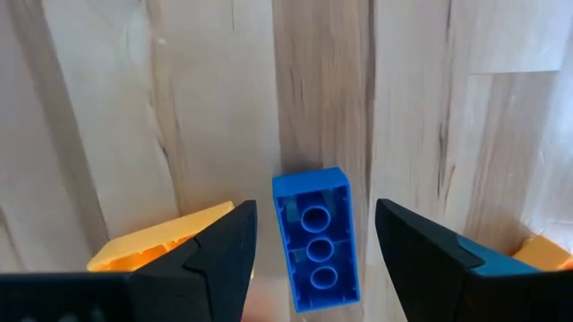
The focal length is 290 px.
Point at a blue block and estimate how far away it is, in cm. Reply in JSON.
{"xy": [312, 237], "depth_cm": 12.4}
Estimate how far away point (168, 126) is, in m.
0.130
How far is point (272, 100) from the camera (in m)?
0.130
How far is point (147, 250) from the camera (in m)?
0.125
